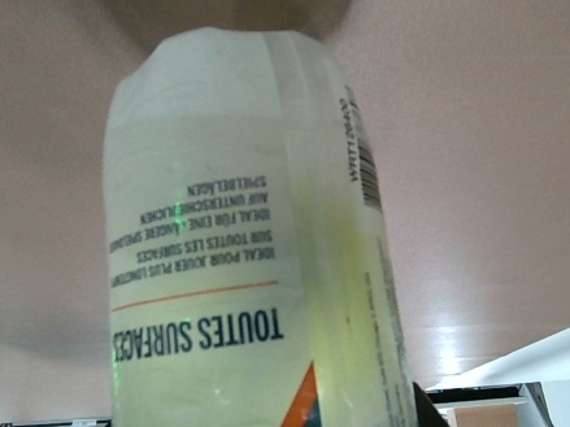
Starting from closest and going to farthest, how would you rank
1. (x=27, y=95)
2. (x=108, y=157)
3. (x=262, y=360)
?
(x=262, y=360) < (x=108, y=157) < (x=27, y=95)

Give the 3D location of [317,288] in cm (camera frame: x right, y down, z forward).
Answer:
(0.7, 1.6, 10.7)

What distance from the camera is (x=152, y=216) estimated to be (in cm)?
11.2

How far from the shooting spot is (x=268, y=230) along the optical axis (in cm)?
10.7

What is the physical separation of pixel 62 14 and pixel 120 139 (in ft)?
0.178

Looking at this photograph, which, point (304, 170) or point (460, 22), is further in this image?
point (460, 22)

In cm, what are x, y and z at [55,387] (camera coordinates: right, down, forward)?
(-34.0, 25.9, 76.1)

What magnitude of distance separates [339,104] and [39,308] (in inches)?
14.16

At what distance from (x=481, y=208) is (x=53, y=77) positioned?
8.63 inches

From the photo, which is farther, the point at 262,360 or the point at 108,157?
the point at 108,157

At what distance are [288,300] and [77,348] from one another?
1.633ft

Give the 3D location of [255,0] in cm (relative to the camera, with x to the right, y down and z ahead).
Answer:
(-0.8, -6.1, 14.6)

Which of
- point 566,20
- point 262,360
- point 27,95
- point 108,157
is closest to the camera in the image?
point 262,360

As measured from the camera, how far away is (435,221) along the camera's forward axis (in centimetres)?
29.1

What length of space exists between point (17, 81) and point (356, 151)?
0.398 feet

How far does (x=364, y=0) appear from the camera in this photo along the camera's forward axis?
0.483 ft

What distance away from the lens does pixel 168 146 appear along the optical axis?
11.3cm

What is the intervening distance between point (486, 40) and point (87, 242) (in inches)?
9.18

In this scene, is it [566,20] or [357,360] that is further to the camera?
[566,20]

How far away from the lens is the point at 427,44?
6.44 inches

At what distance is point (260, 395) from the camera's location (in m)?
0.100

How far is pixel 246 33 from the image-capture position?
121mm

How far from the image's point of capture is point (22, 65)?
16.7cm
